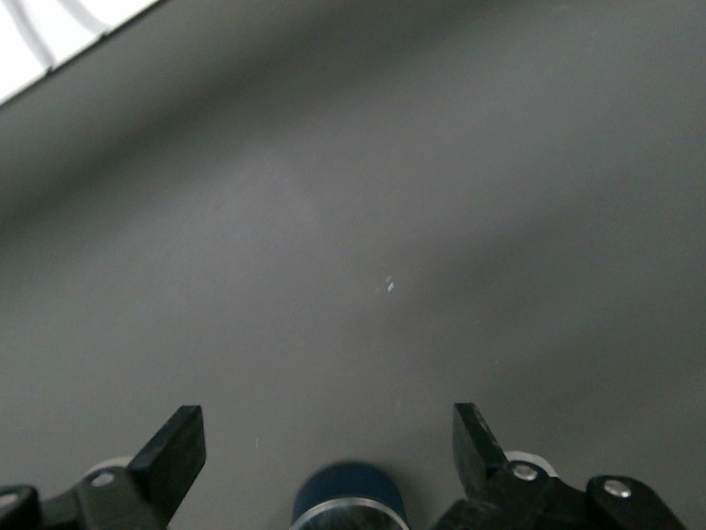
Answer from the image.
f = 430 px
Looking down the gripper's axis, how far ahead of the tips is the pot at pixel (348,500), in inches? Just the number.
13.4
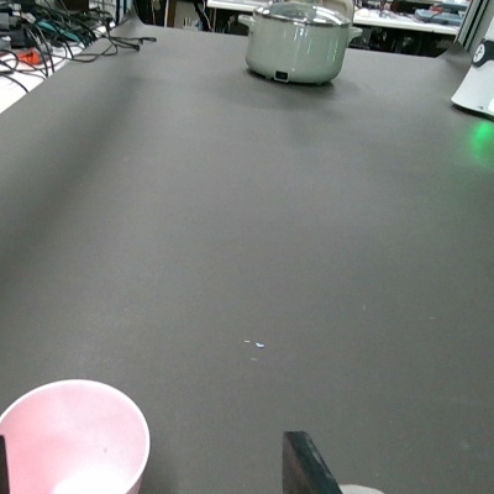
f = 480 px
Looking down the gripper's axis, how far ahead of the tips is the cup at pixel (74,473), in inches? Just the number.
4.8
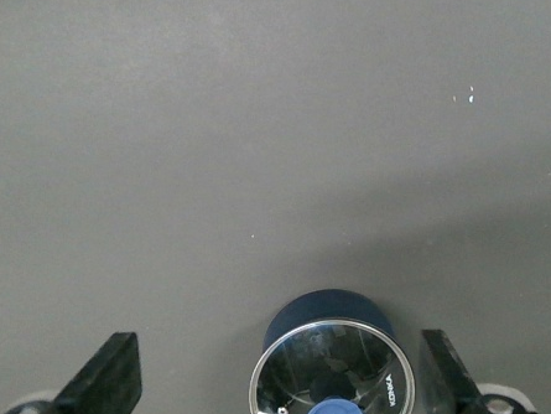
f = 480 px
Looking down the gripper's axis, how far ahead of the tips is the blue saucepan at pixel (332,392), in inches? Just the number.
11.8
